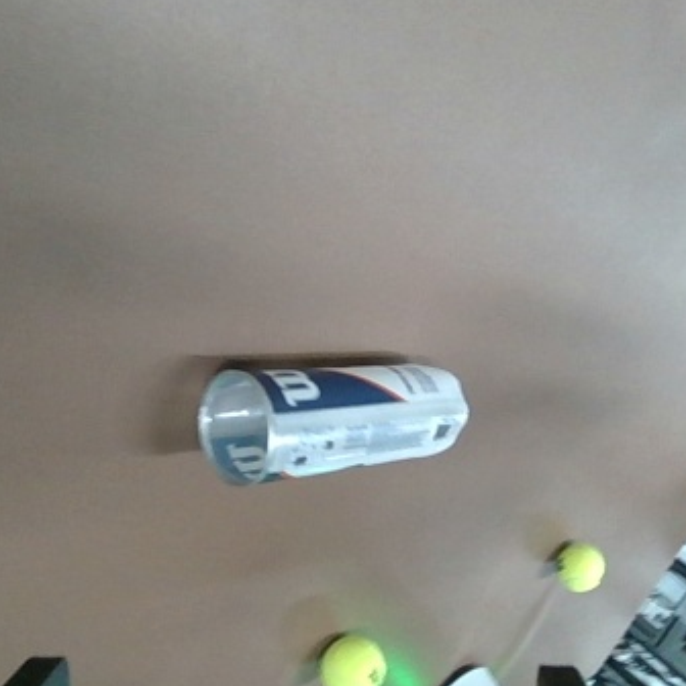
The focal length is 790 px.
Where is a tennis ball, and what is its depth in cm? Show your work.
Pixel: (354, 666)
Edges: (321, 669), (386, 669)
Apparent size = 386 - 321 = 65 px
True size ~ 6.8 cm
Distance = focal length * true size / apparent size = 790 * 6.8 / 65 = 82.6 cm
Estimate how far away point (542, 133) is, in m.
0.616
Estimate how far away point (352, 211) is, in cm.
53.0
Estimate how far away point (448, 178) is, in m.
0.573
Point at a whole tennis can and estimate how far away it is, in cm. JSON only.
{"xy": [272, 425], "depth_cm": 48.4}
